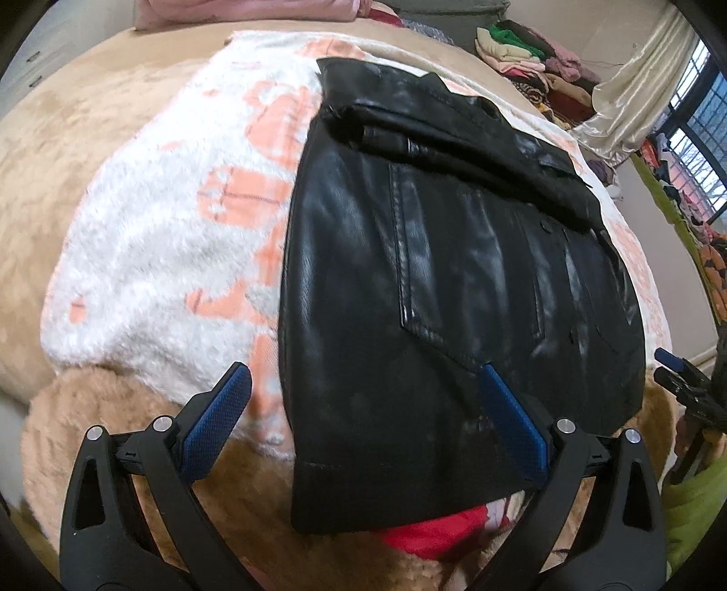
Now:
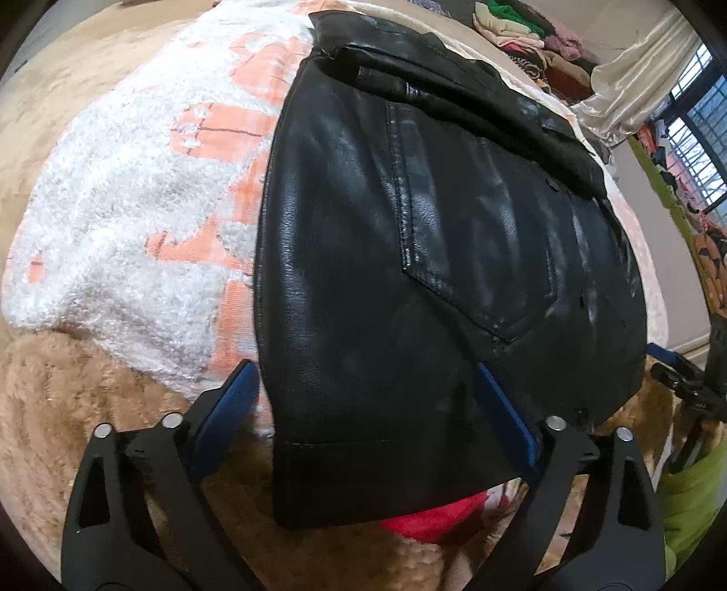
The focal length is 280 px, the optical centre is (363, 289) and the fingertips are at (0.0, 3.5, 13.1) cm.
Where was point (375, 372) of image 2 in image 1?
[377, 410]
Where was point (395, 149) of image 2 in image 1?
[395, 212]
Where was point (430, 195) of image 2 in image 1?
[425, 256]
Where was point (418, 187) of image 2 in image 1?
[415, 249]
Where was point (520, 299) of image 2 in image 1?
[505, 344]
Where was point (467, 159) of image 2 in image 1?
[462, 213]
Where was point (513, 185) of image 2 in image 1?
[504, 235]
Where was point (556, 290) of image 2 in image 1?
[544, 329]
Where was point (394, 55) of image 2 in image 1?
[396, 111]
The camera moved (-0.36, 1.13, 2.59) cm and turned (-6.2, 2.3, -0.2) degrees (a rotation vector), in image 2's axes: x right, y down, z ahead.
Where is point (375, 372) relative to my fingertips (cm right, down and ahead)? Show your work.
Match in image 1: (377, 410)
Lens distortion: small
Corrected for the turn = (377, 410) rotated by (6.2, -2.3, 0.2) degrees = (365, 375)
Shift in x = 365 - 375 = -10 px
Pixels from centre = 365 - 363 = 2 px
Depth = (focal length * move right - pixels from centre * move ahead) / shift = (280 * (-0.36) - 2 * 2.59) / (-10) = (-100.8 - 5.18) / (-10) = -105.98 / (-10) = 10.6 cm
Right of the camera ~ 0.5 cm
Down from the camera ~ 3.3 cm
From the fingertips = (right, down, depth) - fingertips = (0.5, 3.3, 10.6) - (0.0, 3.5, 13.1) = (0.5, -0.2, -2.5) cm
If I closed now, would that point be between the fingertips? yes
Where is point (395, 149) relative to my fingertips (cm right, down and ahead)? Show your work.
Match in image 1: (395, 212)
Lens distortion: too large to triangulate
Depth ~ 14.0 cm
Right of the camera ~ 1.7 cm
Down from the camera ~ -7.7 cm
From the fingertips = (right, down, depth) - fingertips = (1.7, -7.7, 14.0) - (0.0, 3.5, 13.1) = (1.7, -11.2, 0.9) cm
If I closed now, would that point be between the fingertips? no
